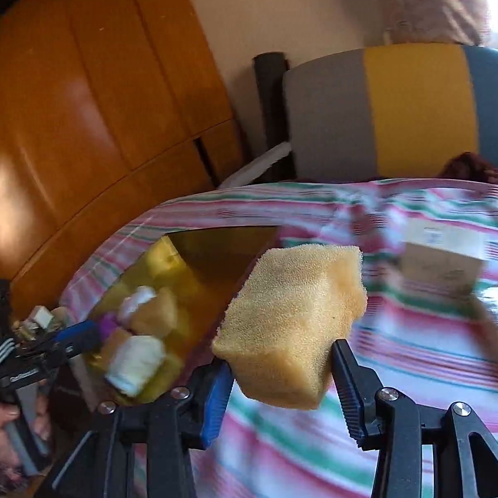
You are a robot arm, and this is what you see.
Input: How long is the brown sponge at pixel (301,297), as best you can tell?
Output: 8.0 cm
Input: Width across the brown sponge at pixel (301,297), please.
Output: 4.9 cm
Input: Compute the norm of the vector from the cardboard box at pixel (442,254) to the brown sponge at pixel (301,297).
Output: 19.7 cm
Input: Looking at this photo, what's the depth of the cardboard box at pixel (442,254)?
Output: 22.2 cm
